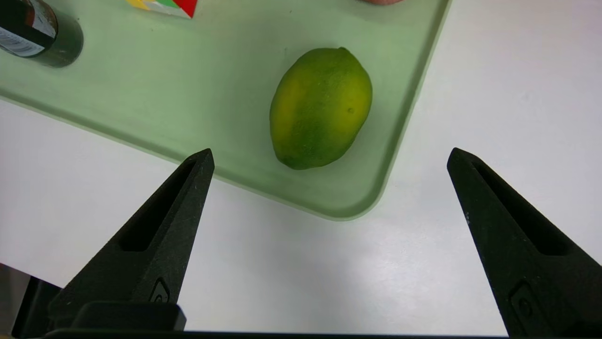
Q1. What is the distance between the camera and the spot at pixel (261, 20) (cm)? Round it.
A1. 24 cm from the camera.

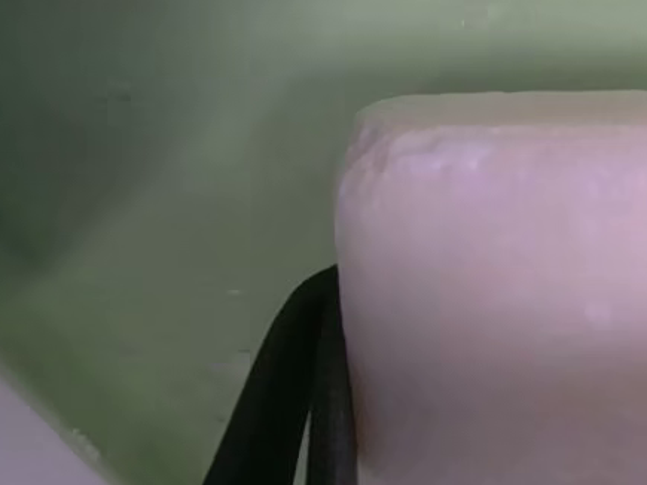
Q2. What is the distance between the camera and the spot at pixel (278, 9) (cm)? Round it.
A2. 14 cm from the camera.

